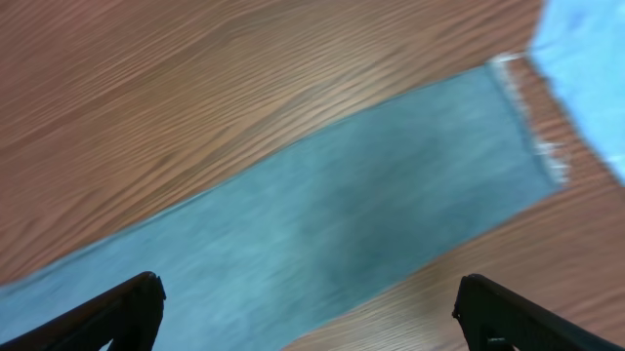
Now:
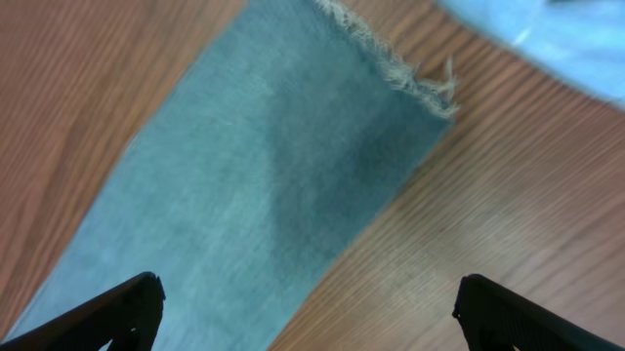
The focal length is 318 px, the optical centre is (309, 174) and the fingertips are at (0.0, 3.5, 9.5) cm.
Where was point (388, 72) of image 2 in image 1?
[535, 143]
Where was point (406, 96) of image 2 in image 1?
[541, 160]
